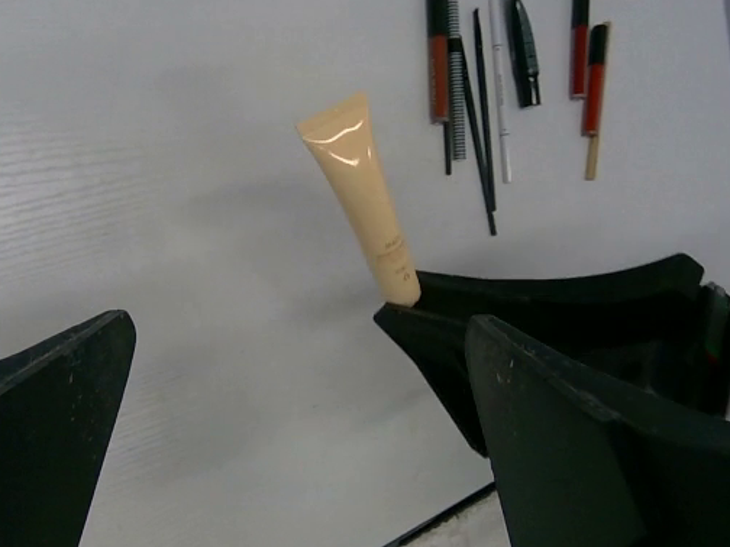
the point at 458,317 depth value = 0.259 metres
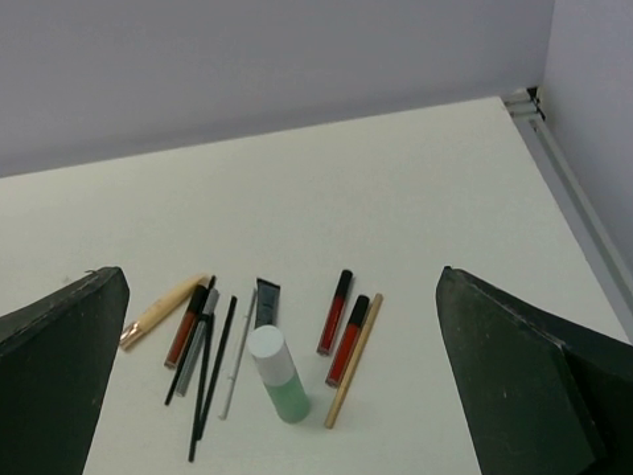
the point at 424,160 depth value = 0.702 metres
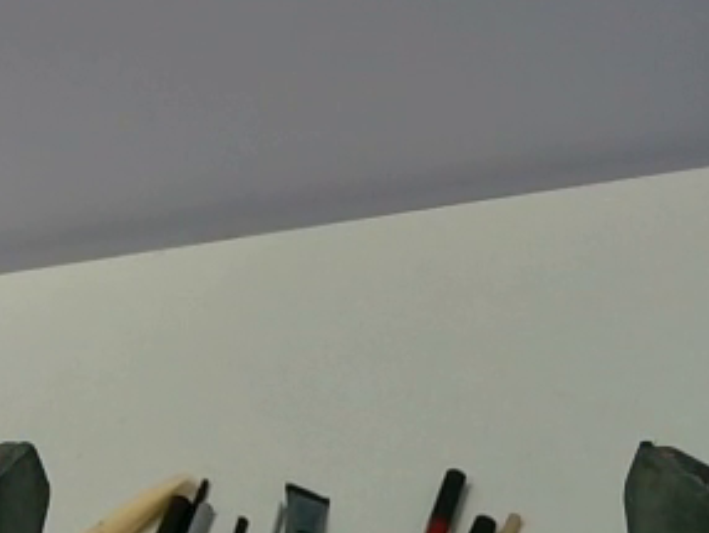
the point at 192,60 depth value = 0.778 metres
